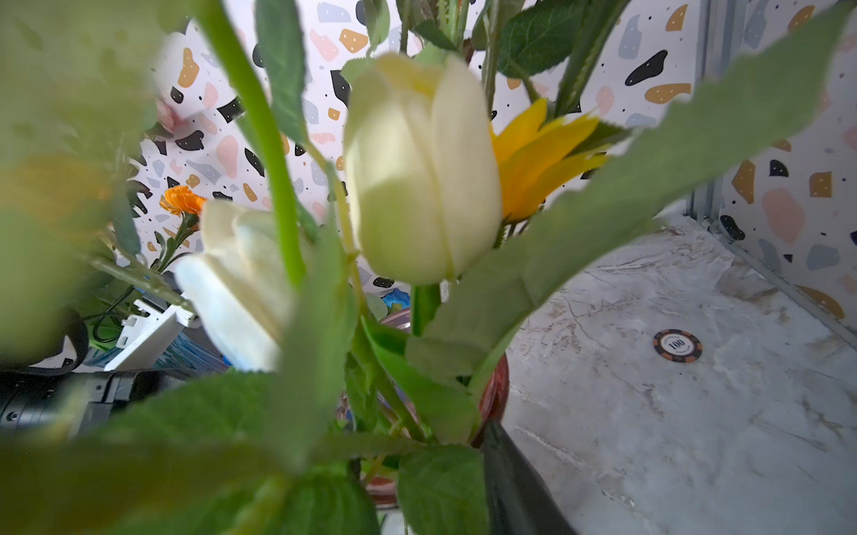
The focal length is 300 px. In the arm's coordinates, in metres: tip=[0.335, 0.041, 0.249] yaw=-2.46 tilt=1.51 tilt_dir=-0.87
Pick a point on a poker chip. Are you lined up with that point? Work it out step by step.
Poker chip: at (676, 344)
Where the gripper would land, going straight down: (424, 436)
Error right in the picture: about 0.201 m
Error up in the picture: about 0.179 m
Picture right, in the arm's axes = (cos(yaw), sin(yaw)) = (cos(-2.46), sin(-2.46)) = (-0.777, -0.630)
Picture up, in the arm's axes = (-sin(yaw), cos(yaw)) = (0.630, -0.777)
Move = error right * picture right + error up * picture up = 0.201 * (-0.777, -0.630) + 0.179 * (0.630, -0.777) = (-0.043, -0.266) m
New position = tip + move = (0.335, 0.041) + (-0.043, -0.266) = (0.292, -0.225) m
Distance to move = sqrt((-0.043)^2 + (-0.266)^2) = 0.269 m
Lined up (within 0.02 m)? 0.269 >= 0.02, so no
